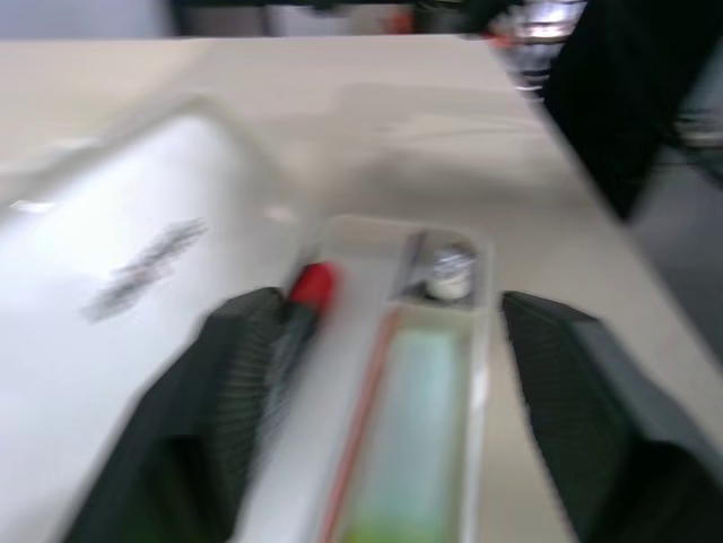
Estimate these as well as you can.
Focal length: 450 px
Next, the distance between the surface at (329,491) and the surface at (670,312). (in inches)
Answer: 6.9 inches
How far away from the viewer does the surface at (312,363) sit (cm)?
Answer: 17.9 centimetres
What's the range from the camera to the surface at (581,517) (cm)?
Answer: 6.8 centimetres
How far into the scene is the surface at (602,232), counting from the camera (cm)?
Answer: 25.6 centimetres
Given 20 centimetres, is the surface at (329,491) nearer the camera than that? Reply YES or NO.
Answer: YES
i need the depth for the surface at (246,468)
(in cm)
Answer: 7.4 centimetres
